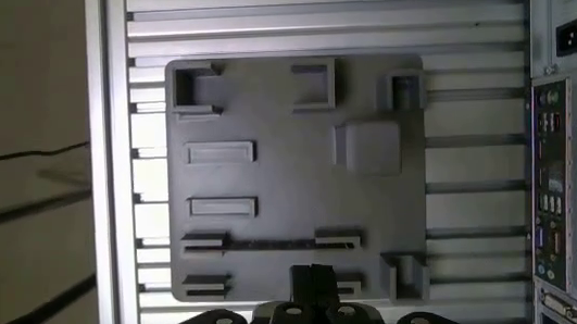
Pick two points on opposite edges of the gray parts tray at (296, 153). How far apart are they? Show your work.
Physical size ~ 21.5 cm
Opposite edges: (170, 182), (424, 178)
Size in the image = sqrt((424 - 170)**2 + (182 - 178)**2) = 254 px
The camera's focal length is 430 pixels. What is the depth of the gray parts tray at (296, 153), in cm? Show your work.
Depth = focal length * physical size / size in the image = 430 * 21.5 / 254 = 36.4 cm
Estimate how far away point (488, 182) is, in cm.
36.5
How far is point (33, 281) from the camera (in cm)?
117.1
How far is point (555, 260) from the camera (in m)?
0.322
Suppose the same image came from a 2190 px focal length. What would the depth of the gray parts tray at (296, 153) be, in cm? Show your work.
Depth = focal length * physical size / size in the image = 2190 * 21.5 / 254 = 185.4 cm
